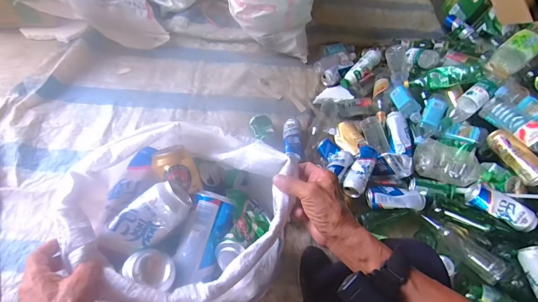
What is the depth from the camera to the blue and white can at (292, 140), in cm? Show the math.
Edges: (292, 118), (295, 162)
Real size across the view ≈ 15.6 cm
Size in the image = √((295 - 292)² + (162 - 118)²) = 44 px
Focal length ≈ 300 px
Depth = focal length × real size / size in the image = 300 × 15.6 / 44 = 106.4 cm
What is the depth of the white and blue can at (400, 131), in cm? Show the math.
Edges: (394, 111), (405, 154)
Real size across the view ≈ 15.2 cm
Size in the image = √((405 - 394)² + (154 - 111)²) = 44 px
Depth = focal length × real size / size in the image = 300 × 15.2 / 44 = 103.6 cm
